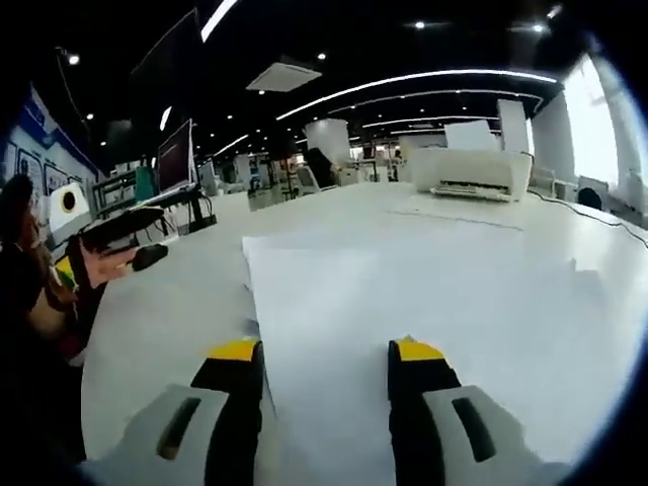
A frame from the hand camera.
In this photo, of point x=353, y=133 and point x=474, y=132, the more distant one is point x=353, y=133.
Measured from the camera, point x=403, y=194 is 25 inches away.
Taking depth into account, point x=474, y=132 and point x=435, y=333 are 37 inches apart.
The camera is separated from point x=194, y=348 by 5 inches.
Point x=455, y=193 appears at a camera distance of 20 inches.
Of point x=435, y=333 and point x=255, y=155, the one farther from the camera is point x=255, y=155.
